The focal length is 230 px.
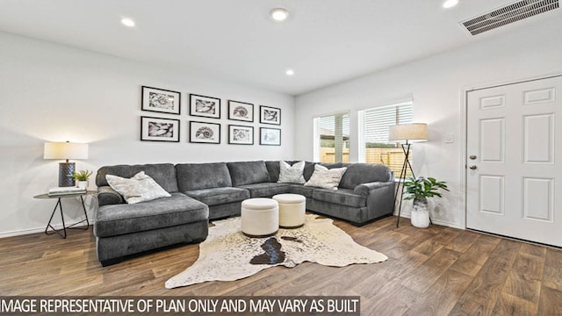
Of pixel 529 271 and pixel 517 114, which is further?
pixel 517 114

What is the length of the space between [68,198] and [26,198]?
0.39 metres

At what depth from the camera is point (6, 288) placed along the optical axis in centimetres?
175

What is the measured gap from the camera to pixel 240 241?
2.64m

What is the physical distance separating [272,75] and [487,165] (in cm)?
349

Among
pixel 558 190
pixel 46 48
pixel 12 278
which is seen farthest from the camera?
pixel 46 48

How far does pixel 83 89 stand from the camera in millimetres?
3258

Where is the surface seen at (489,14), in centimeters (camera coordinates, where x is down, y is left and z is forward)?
(-148, -216, 241)

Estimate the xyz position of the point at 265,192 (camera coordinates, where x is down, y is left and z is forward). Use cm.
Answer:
(60, 26, 401)

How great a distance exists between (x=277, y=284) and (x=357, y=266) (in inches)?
30.6

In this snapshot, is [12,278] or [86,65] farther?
[86,65]

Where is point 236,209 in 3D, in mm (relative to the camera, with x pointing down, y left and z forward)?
(803, 693, 3643)

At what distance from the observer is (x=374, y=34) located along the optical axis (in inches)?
110

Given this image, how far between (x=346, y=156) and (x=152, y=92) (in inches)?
146

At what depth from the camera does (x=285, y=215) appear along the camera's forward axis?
3084 millimetres

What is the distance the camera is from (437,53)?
11.1 feet

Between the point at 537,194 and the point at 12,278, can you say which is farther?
the point at 537,194

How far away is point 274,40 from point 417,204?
2959 mm

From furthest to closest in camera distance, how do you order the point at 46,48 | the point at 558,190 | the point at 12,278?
the point at 46,48, the point at 558,190, the point at 12,278

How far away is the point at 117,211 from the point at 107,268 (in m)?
0.49

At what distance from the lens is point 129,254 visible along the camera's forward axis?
221cm

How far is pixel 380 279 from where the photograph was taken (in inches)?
74.5

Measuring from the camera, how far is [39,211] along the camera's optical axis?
3010 mm
